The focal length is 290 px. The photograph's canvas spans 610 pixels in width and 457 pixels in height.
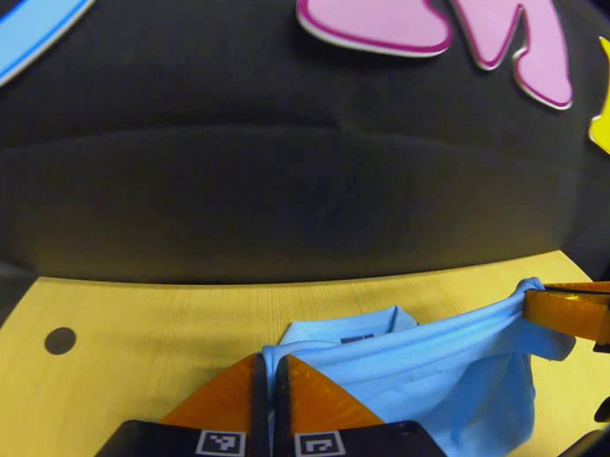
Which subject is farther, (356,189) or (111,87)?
(356,189)

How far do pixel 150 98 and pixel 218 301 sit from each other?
0.884 feet

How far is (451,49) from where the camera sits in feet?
0.490

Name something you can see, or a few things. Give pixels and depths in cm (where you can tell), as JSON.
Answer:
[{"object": "shirt", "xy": [444, 377]}, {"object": "table", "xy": [135, 333], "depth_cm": 26.4}]

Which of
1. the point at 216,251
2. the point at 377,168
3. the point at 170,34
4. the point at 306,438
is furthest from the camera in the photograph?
the point at 216,251

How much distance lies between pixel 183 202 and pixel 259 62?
138 mm

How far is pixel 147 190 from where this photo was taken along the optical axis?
0.660ft

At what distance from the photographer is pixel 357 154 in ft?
0.686

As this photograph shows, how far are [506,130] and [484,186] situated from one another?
0.245ft

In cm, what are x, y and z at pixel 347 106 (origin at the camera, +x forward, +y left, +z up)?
(17.8, -3.0, 9.5)

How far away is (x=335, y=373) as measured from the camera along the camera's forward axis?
14.9 cm

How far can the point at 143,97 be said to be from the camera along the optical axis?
145mm

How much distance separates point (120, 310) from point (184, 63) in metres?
0.319

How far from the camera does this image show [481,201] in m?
0.271

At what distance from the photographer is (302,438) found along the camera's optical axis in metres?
0.060

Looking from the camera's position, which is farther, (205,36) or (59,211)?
(59,211)

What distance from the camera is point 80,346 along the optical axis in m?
0.226

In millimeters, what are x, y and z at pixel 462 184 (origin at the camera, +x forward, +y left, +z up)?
(248, -156, 49)
